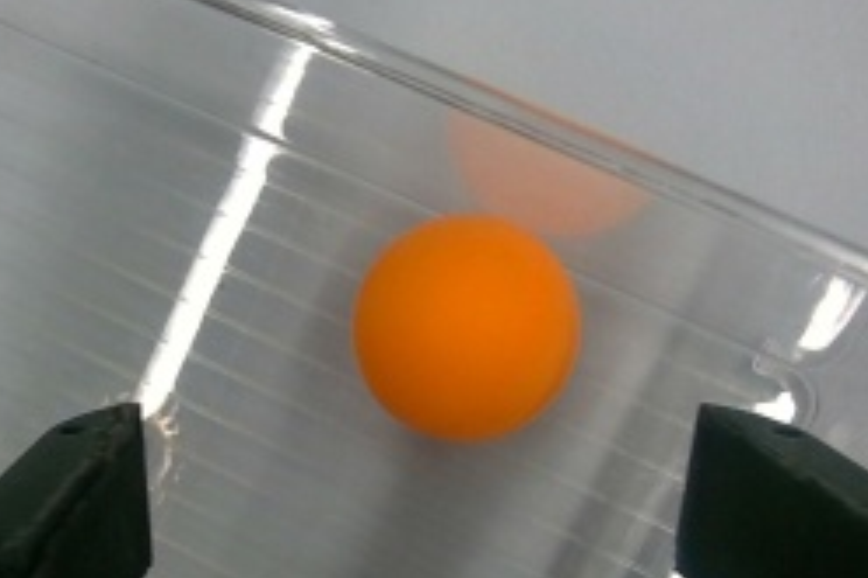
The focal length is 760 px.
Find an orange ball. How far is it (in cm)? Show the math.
Position in the image: (467, 306)
Opposite edges: (355, 329), (579, 329)
Apparent size = 579 - 355 = 224 px
Real size ≈ 3.8 cm
Distance = focal length · real size / apparent size = 760 · 3.8 / 224 = 12.9 cm
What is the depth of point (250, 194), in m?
0.170
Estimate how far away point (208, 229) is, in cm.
17.2
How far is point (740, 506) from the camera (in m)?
0.090
